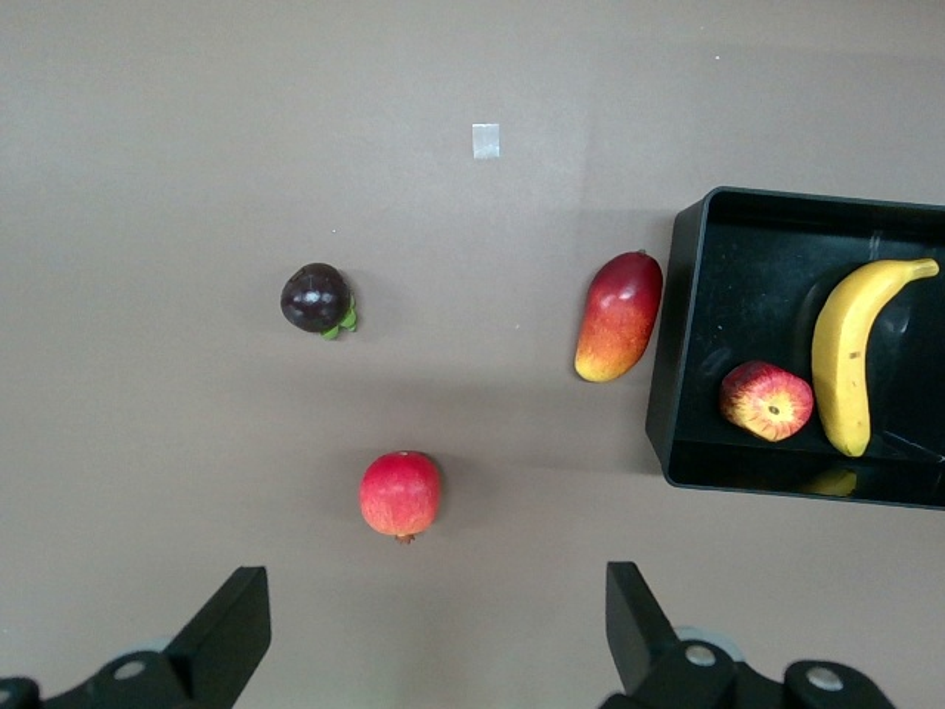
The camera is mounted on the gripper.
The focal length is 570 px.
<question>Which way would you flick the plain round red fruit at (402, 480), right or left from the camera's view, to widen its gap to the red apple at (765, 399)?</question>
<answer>left</answer>
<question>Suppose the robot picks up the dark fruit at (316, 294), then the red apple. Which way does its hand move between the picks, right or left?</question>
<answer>right</answer>
